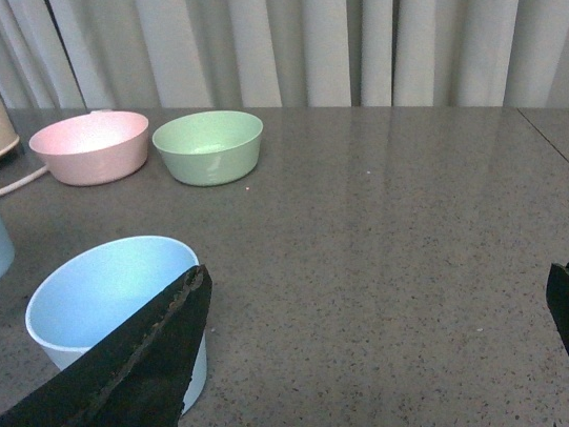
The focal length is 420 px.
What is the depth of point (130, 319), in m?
0.077
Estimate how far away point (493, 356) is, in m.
0.261
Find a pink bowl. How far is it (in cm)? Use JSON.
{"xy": [107, 158], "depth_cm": 43.2}
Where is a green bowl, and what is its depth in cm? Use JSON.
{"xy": [210, 161], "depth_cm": 41.8}
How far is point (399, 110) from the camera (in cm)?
62.8
